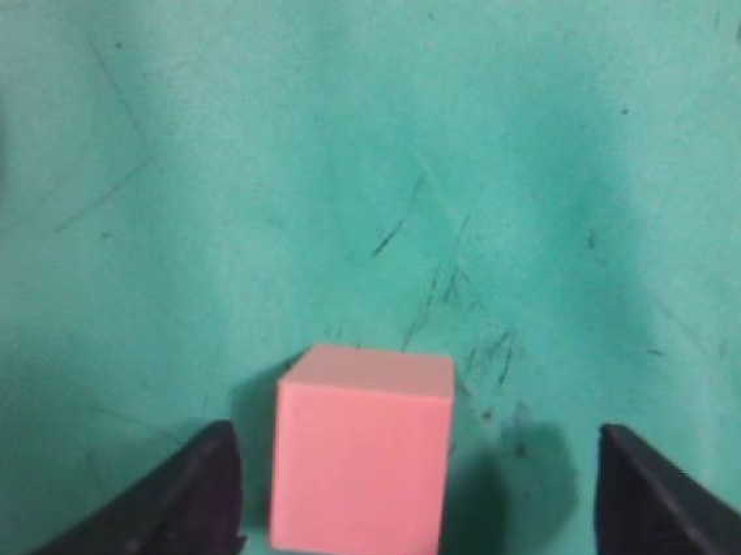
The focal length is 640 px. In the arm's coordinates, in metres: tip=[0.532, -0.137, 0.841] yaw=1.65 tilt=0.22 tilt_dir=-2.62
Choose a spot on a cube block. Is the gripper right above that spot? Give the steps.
Cube block: at (364, 455)
Going straight down, the gripper lands at: (414, 423)
Gap right in the picture ≈ -0.008 m
Gap up in the picture ≈ -0.003 m
Picture right, in the arm's axes = (cos(yaw), sin(yaw)) = (cos(1.65), sin(1.65)) = (-0.079, 0.997)
Picture up, in the arm's axes = (-sin(yaw), cos(yaw)) = (-0.997, -0.079)
Move = gap right × picture right + gap up × picture up = -0.008 × (-0.079, 0.997) + (-0.003) × (-0.997, -0.079) = (0.004, -0.008) m
Goal = tip + move = (0.532, -0.137) + (0.004, -0.008) = (0.536, -0.145) m
Length of the move = √(0.004² + (-0.008)²) = 0.009 m
Lined up (within 0.02 m)? 0.009 < 0.02, so yes
